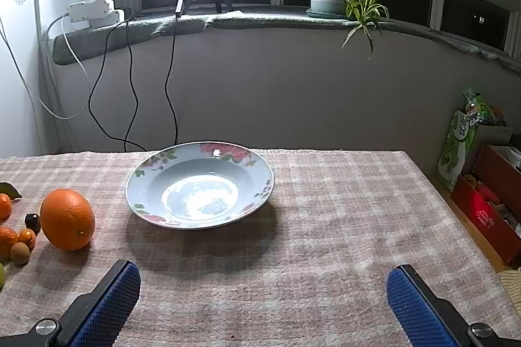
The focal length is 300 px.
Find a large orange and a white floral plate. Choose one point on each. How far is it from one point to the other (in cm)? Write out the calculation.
Large orange: at (66, 211), depth ≈ 25.7 cm
White floral plate: at (190, 185), depth ≈ 38.3 cm
Gap across the image ≈ 10.9 cm
Depth gap = 38.3 - 25.7 = 12.6 cm
Distance = sqrt(gap across the image^2 + depth gap^2) = sqrt(10.9^2 + 12.6^2) = 16.7 cm
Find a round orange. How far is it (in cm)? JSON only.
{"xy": [4, 205], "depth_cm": 30.7}
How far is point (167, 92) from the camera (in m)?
0.680
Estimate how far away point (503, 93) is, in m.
0.717
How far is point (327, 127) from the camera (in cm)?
77.4
